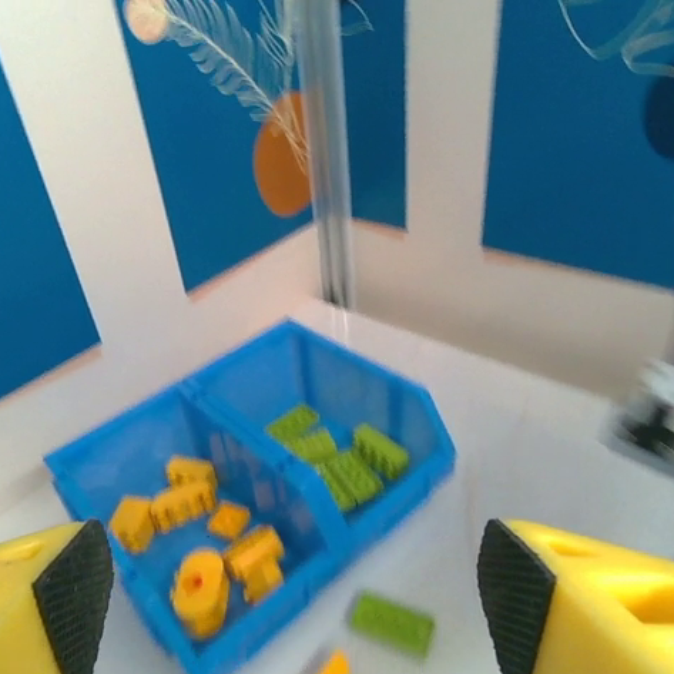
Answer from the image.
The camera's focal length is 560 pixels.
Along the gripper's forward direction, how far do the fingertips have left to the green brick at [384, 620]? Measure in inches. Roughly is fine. approximately 10 inches
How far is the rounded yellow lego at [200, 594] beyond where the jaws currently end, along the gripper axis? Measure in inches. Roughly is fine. approximately 10 inches
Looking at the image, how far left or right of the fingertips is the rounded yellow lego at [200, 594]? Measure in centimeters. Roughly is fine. left: 7 centimeters
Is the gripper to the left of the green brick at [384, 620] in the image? yep
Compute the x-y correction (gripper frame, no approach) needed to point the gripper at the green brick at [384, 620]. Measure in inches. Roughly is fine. right: 3 inches, then down: 13 inches
